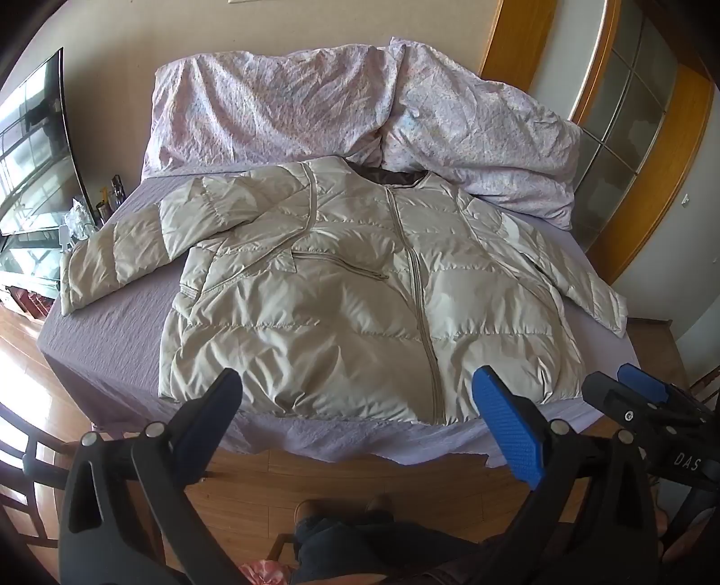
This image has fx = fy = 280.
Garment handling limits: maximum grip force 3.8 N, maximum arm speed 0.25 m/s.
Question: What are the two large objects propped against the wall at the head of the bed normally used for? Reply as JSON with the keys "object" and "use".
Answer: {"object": "pillows", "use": "resting the head on while lying in bed"}

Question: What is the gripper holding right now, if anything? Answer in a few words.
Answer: Nothing, it isn't holding anything

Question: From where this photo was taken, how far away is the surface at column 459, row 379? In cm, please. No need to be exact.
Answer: 26 cm.

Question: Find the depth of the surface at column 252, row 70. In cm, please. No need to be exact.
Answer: 41 cm.

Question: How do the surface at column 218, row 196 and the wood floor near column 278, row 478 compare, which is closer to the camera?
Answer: The surface at column 218, row 196.

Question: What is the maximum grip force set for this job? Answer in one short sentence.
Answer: The maximum grip force is 3.8 N.

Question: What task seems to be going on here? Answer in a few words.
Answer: Folding a jacket on a bed

